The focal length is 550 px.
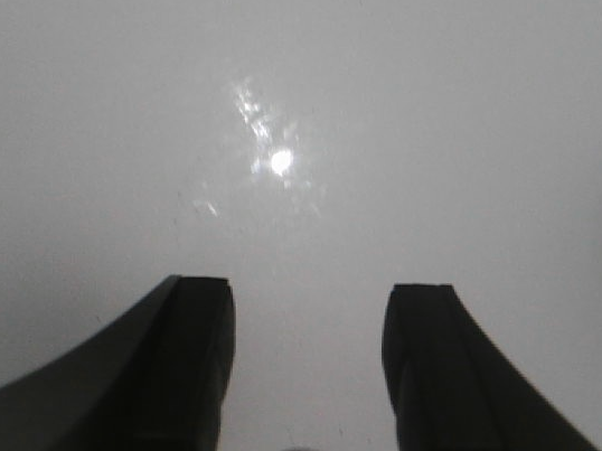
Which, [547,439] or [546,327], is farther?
[546,327]

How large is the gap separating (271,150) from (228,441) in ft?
0.596

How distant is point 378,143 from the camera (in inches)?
14.55

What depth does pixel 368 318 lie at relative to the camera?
32.5cm

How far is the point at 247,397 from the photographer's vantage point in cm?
31.4

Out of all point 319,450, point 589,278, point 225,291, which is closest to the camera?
point 225,291

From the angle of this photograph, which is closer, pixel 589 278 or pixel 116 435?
pixel 116 435

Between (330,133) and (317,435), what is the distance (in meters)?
0.191

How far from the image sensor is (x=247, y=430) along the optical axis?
308mm

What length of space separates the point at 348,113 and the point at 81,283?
8.16 inches

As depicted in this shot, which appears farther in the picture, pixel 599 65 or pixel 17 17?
pixel 17 17

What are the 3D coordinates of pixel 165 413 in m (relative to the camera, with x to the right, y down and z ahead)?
(-0.019, 0.027, 0.081)

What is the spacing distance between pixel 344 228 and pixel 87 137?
19.5 centimetres

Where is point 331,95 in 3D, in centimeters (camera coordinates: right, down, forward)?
(2.2, -9.3, 38.8)

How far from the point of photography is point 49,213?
37.1 centimetres

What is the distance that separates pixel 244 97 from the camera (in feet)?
1.292

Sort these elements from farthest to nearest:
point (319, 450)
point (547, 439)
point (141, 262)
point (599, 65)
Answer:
point (599, 65) > point (141, 262) > point (319, 450) > point (547, 439)

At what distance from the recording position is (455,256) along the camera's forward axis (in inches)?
13.18

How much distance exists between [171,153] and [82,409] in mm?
323

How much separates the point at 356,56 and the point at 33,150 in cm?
24.1

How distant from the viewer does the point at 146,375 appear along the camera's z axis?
8.8cm

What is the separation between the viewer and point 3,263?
1.180 ft

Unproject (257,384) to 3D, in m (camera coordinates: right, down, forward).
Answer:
(-0.024, 0.089, 0.317)
